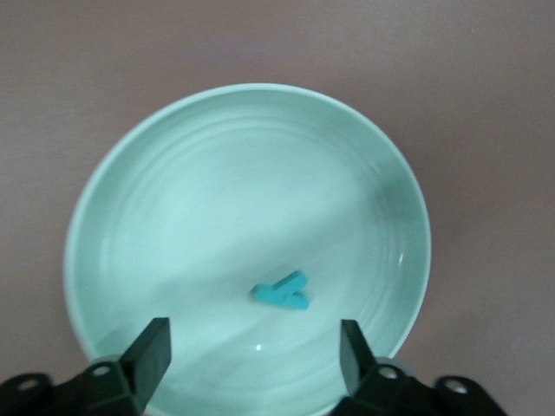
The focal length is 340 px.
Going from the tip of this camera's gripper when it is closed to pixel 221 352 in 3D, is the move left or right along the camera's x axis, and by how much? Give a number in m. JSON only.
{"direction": "left", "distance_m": 0.025}

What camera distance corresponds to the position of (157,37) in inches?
6.93

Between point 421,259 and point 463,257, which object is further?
point 463,257

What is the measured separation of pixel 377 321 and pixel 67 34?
0.791 feet

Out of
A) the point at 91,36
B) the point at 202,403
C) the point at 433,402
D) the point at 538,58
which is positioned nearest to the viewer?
the point at 433,402

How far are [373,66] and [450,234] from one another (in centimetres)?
12.4

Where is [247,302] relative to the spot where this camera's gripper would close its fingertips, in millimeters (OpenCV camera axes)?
(-9, -2, 42)

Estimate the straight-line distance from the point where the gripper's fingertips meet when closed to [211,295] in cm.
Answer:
4.8

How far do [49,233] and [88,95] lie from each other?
0.078 metres

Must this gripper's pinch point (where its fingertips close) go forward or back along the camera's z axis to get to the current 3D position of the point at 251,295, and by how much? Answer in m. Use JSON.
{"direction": "forward", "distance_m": 0.042}

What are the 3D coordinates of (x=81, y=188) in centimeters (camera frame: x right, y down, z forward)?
(-10.8, -1.1, 18.2)

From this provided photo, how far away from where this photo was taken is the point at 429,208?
0.732 feet

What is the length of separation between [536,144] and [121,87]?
268mm

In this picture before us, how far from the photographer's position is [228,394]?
8.12 inches

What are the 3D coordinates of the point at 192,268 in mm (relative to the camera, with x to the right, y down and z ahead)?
(-51, 34, 195)

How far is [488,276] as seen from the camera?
0.242 meters

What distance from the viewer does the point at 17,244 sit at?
18.1 centimetres

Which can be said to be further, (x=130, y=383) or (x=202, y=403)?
(x=202, y=403)

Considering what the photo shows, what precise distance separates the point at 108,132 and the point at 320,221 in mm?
129

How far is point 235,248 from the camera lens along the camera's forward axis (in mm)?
198

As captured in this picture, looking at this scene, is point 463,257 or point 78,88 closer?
point 78,88

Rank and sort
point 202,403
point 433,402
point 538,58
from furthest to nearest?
point 538,58 → point 202,403 → point 433,402

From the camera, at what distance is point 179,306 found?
0.647 feet

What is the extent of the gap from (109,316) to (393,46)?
0.223 metres

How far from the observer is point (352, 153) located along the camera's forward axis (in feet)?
0.634

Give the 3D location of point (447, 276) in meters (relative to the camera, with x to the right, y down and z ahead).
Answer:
(0.118, 0.047, 0.235)

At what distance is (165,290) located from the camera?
194 mm
